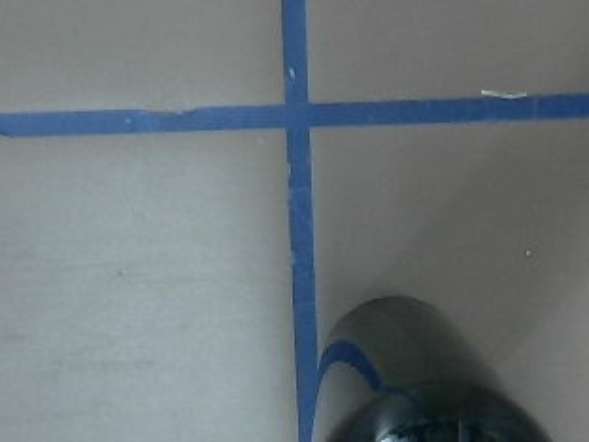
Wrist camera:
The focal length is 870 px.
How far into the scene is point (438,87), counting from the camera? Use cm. 36
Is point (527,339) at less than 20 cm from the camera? no
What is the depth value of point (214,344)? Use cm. 38
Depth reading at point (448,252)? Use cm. 37
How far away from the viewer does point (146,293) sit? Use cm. 38
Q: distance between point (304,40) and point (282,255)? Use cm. 9
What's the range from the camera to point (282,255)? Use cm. 37
